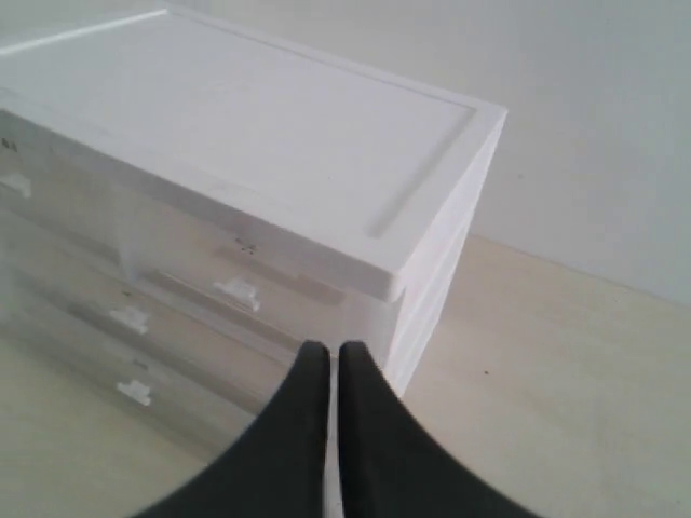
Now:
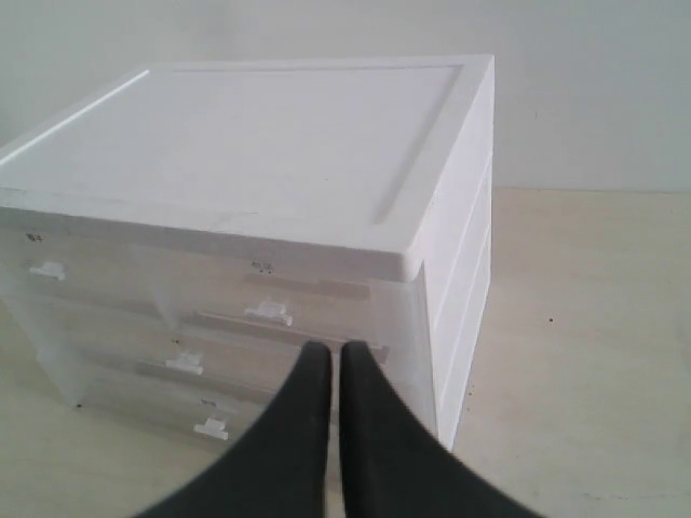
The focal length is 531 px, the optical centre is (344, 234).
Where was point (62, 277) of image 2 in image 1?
[27, 194]
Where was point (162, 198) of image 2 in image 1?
[161, 146]
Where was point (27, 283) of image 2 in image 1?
out of view
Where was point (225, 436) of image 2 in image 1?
[146, 402]
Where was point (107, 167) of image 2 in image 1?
[109, 98]
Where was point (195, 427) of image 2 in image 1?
[118, 386]
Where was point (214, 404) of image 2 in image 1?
[145, 367]
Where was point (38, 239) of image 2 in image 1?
[12, 147]
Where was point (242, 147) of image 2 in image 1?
[252, 120]
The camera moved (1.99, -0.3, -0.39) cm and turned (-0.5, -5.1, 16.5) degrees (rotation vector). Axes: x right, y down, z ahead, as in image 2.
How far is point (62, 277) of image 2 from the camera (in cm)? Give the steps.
Same point in image 1: (27, 194)
Lens distortion: small
Without the rotation = (27, 194) rotated by (0.5, 5.1, -16.5) degrees = (88, 272)
Disparity in x = 88 - 62 = 26 px
Pixels from centre = 88 - 344 = -256 px
Depth = (focal length * move right - pixels from centre * move ahead) / disparity = (531 * 1.99 - (-256) * (-0.39)) / 26 = (1056.69 - 99.84) / 26 = 956.85 / 26 = 36.8 cm
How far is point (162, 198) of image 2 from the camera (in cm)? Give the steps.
Same point in image 1: (161, 146)
Lens distortion: small
Without the rotation = (161, 146) rotated by (0.5, 5.1, -16.5) degrees = (194, 191)
Disparity in x = 194 - 162 = 32 px
Pixels from centre = 194 - 344 = -150 px
Depth = (focal length * move right - pixels from centre * move ahead) / disparity = (531 * 1.99 - (-150) * (-0.39)) / 32 = (1056.69 - 58.5) / 32 = 998.19 / 32 = 31.2 cm
